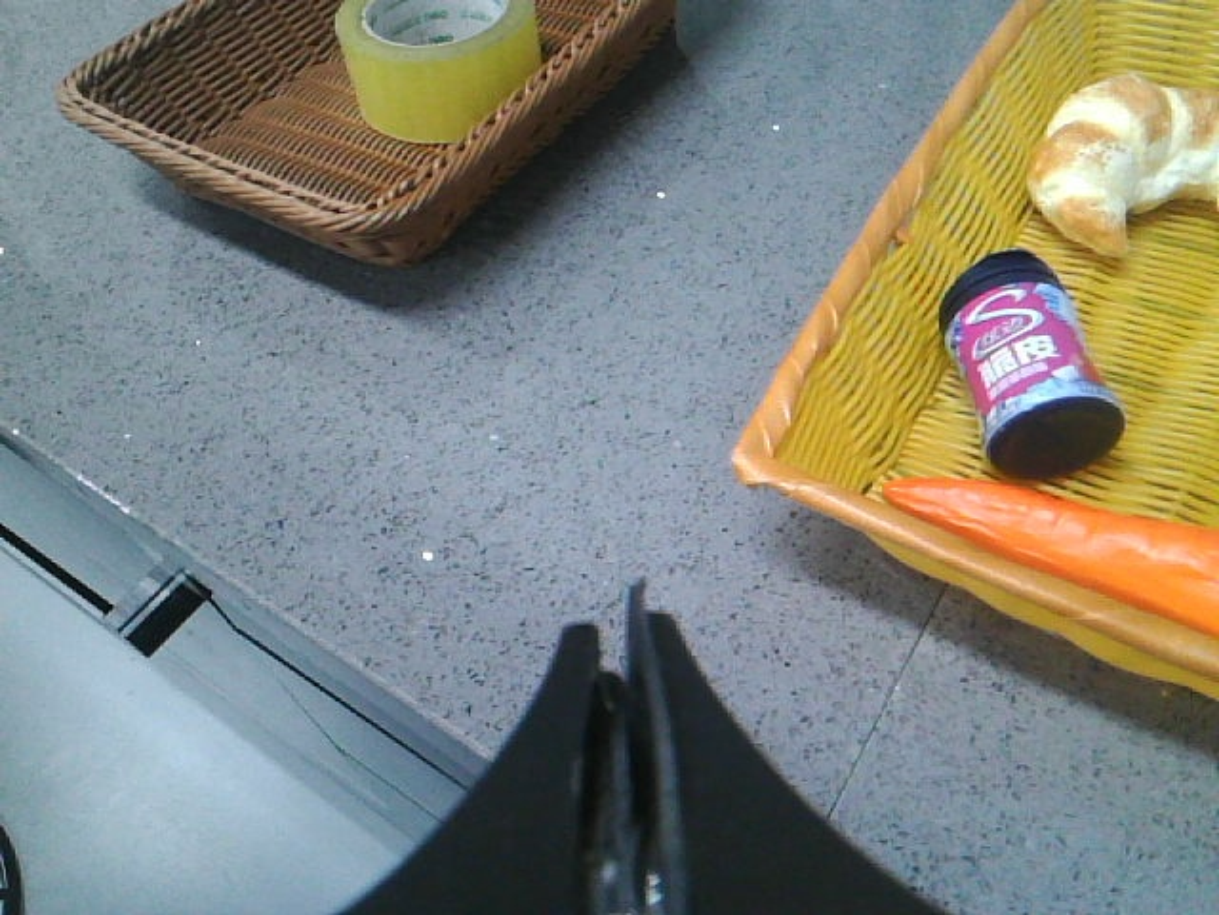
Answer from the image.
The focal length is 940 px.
Input: If the column index for the tape at (433, 65) were accidentally copied from the small can at (1052, 418), would it be too small or too large, with columns numbered left to right?
Output: too large
Input: With fake shallow focus locked on the nearest part of the scene, which of the small can at (1052, 418) or the tape at (433, 65) would look softer?
Output: the tape
Input: Suppose the brown wicker basket at (225, 94) gets nudged to the left in the picture; would it end up more centred?
Output: no
Input: Putting the small can at (1052, 418) into the spot the tape at (433, 65) currently occupies means moving it which way in the image, right or left?
Output: left
